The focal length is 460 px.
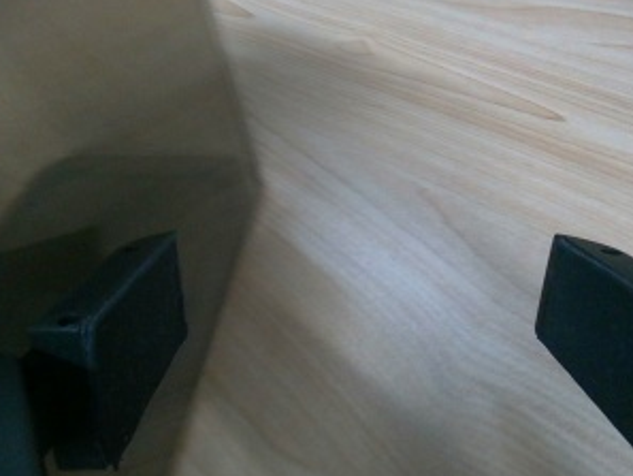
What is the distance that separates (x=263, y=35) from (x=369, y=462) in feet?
0.709

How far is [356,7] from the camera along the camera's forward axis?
0.813ft

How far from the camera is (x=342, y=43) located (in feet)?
0.765

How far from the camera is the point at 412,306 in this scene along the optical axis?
0.149 m

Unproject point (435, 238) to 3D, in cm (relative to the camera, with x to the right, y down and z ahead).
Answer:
(4.1, 0.0, 16.1)

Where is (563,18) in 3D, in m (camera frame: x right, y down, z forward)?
(0.112, -0.100, 0.210)

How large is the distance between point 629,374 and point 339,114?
16.0cm

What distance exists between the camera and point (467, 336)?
14.0cm

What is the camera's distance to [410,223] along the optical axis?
16.6 centimetres

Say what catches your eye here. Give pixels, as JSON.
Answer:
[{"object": "box wall", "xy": [45, 144]}]

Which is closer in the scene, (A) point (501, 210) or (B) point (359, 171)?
(A) point (501, 210)

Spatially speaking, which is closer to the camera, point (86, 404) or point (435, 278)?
point (86, 404)

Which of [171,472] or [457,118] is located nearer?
[171,472]

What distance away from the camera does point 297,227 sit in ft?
0.575

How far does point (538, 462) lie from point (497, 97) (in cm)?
13.8

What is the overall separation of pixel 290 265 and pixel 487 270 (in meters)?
0.066

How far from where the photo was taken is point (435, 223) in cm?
16.4

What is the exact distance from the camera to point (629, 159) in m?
0.162
